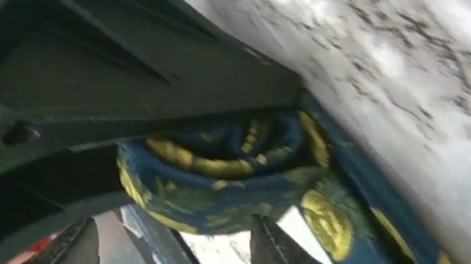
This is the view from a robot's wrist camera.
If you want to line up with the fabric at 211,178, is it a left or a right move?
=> right
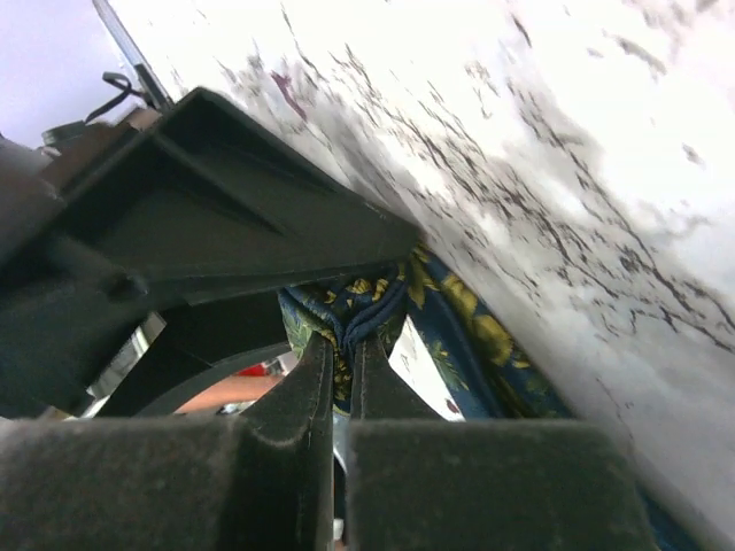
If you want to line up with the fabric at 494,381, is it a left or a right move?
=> right
